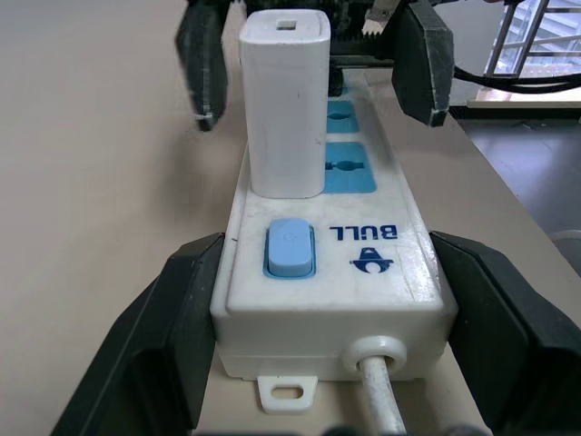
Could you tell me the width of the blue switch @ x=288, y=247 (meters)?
The breadth of the blue switch @ x=288, y=247 is about 0.012 meters.
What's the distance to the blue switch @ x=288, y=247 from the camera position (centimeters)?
The camera sees the blue switch @ x=288, y=247 at a depth of 8.9 centimeters.
